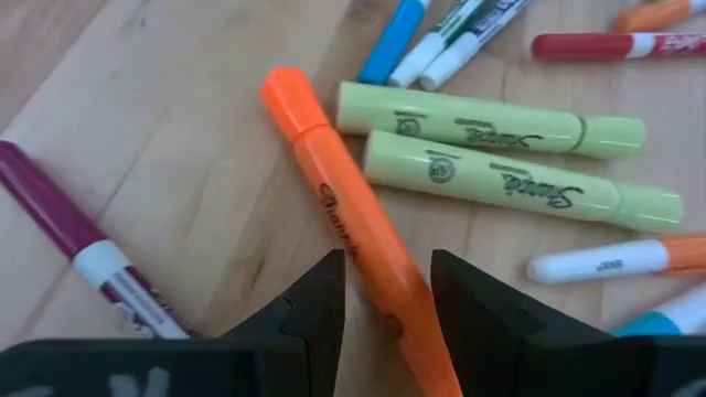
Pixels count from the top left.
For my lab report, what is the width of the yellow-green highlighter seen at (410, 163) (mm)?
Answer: It measures about 16 mm.
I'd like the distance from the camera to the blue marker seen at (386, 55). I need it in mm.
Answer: Roughly 140 mm from the viewpoint.
